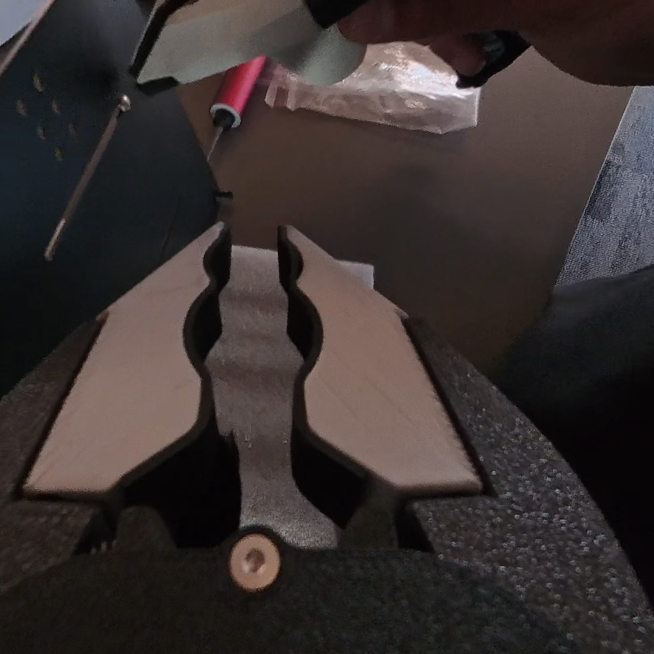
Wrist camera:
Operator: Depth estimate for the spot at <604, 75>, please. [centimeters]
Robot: 17.7 cm
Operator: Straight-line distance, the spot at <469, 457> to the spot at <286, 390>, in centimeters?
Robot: 13.9 cm
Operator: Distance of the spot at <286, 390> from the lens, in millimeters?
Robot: 207 mm
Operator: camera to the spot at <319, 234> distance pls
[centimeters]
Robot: 23.6 cm
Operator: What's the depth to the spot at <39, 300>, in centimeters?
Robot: 11.4 cm
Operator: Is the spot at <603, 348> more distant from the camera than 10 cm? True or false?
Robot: true
